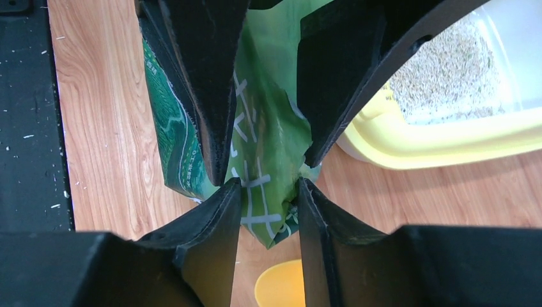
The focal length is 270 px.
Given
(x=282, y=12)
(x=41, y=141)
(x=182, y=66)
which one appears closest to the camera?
(x=182, y=66)

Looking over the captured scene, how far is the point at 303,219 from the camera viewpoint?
0.11 metres

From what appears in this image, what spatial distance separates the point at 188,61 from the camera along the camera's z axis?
2.79 inches

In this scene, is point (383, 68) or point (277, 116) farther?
point (277, 116)

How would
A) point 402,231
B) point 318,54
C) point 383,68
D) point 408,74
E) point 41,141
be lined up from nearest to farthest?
1. point 402,231
2. point 383,68
3. point 318,54
4. point 41,141
5. point 408,74

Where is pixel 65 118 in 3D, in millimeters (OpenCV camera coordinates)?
(-216, -36, 290)

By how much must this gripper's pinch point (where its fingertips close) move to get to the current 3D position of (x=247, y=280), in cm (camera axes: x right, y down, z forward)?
(-1.7, 12.0, 14.4)

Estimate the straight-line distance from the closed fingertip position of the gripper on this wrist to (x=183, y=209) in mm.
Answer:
175

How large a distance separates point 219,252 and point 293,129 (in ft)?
0.20

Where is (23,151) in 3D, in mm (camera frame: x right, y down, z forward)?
(-246, -1, 273)

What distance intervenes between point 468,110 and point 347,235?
43.6cm

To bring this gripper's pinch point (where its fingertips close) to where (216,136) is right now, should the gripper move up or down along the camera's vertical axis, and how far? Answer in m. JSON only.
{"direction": "up", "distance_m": 0.024}

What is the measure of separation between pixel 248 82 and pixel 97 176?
0.775ft

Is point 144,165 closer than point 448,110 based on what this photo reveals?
Yes

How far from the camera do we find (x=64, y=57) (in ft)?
0.99

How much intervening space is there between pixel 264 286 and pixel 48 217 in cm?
22.0

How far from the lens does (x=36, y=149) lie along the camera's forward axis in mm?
276

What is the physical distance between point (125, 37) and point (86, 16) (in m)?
0.05

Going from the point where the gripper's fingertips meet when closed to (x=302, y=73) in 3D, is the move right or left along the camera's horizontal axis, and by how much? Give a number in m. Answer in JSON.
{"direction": "right", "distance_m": 0.023}

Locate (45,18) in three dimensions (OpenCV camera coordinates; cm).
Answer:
(-25.1, -15.0, 30.6)

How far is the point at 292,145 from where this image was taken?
12.4 cm

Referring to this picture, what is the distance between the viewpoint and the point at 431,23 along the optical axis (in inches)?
3.22

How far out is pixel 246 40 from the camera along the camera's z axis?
13.2cm

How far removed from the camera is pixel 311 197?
11.1 cm

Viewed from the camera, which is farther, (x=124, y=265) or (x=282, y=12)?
(x=282, y=12)

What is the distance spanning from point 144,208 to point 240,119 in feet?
0.65

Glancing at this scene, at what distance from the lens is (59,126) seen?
0.29 m
